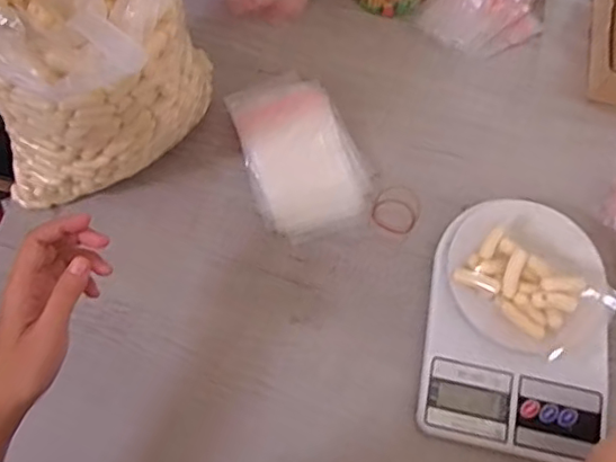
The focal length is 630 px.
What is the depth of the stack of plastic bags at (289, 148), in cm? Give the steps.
Endpoints: (274, 79), (324, 232)
Real span ≈ 16.2 cm
Apparent span = sqrt((324 - 274)^2 + (232 - 79)^2) = 161 px
Distance = focal length * real span / apparent span = 630 * 16.2 / 161 = 63.4 cm
